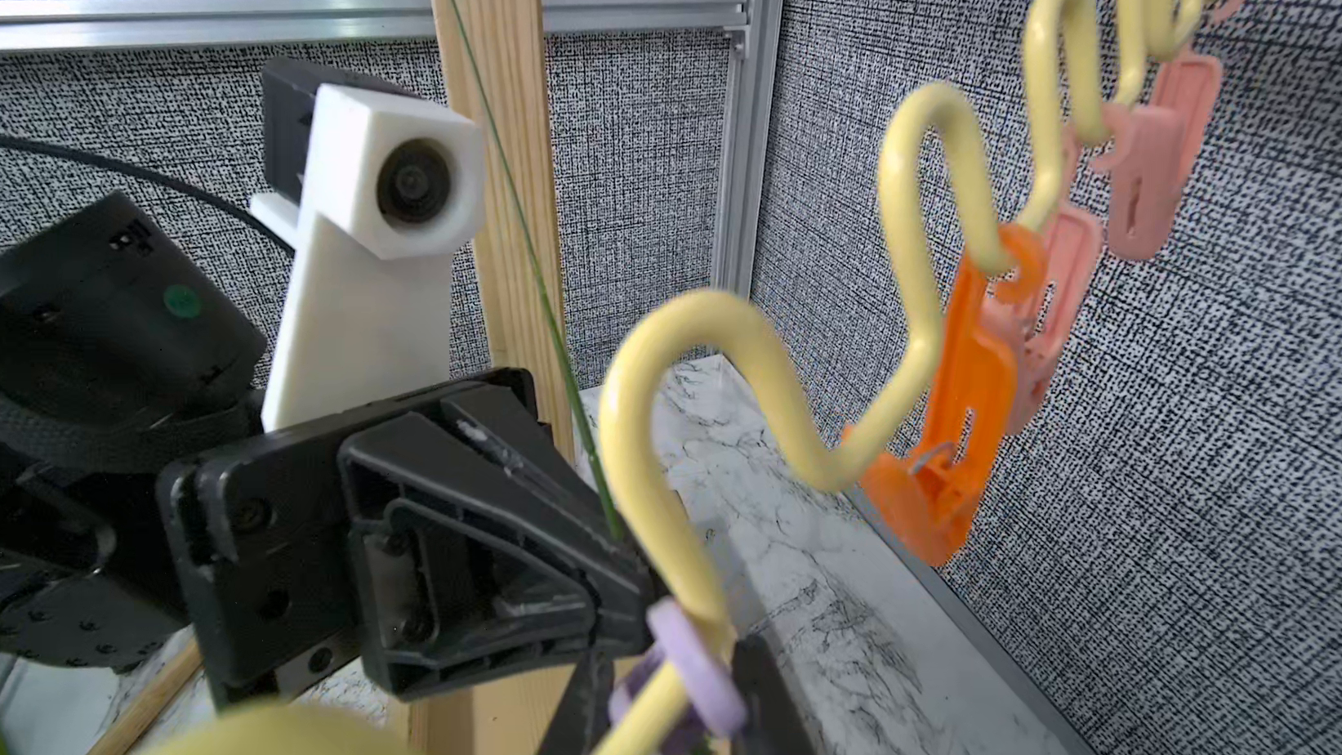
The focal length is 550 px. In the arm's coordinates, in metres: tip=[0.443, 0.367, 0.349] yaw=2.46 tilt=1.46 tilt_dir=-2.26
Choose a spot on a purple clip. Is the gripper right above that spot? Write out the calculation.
Purple clip: at (706, 681)
Going straight down, the gripper lands at: (668, 681)
Error right in the image ≈ 0.004 m
Error up in the image ≈ -0.015 m
Image right, in the arm's axes = (cos(yaw), sin(yaw)) = (cos(2.46), sin(2.46)) = (-0.777, 0.630)
Image up, in the arm's axes = (-sin(yaw), cos(yaw)) = (-0.630, -0.777)
Move = error right × image right + error up × image up = 0.004 × (-0.777, 0.630) + (-0.015) × (-0.630, -0.777) = (0.006, 0.014) m
New position = tip + move = (0.443, 0.367) + (0.006, 0.014) = (0.449, 0.381) m
Length of the move = √(0.006² + 0.014²) = 0.015 m
Lined up (within 0.02 m)? 0.015 < 0.02, so yes
